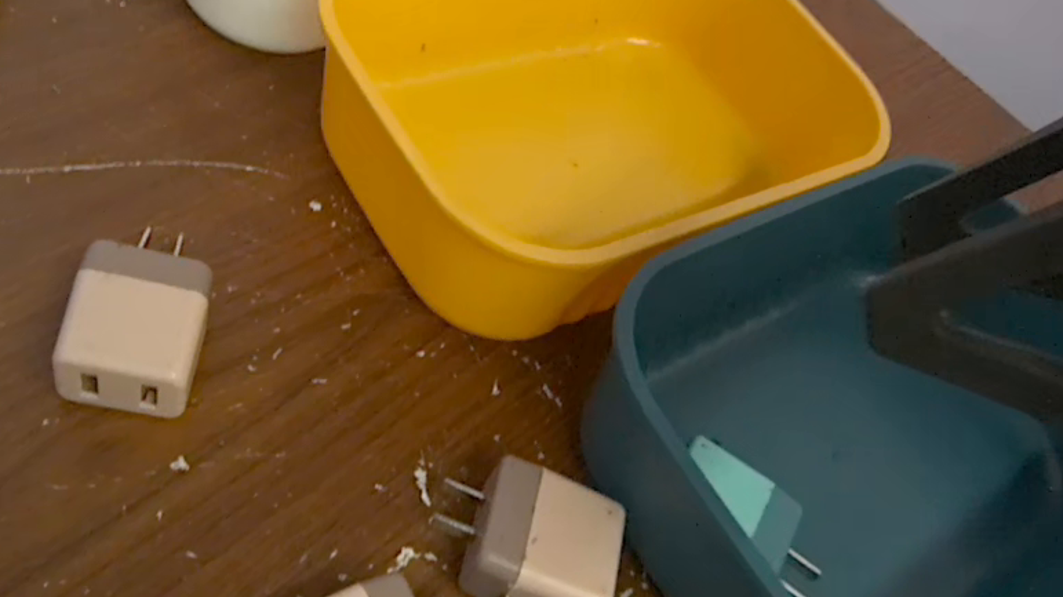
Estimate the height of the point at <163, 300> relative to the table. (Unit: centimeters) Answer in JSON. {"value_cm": 2.7}
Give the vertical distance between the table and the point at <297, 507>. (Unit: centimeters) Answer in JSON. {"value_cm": 0.0}
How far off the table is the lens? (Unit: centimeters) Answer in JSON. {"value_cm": 28.4}
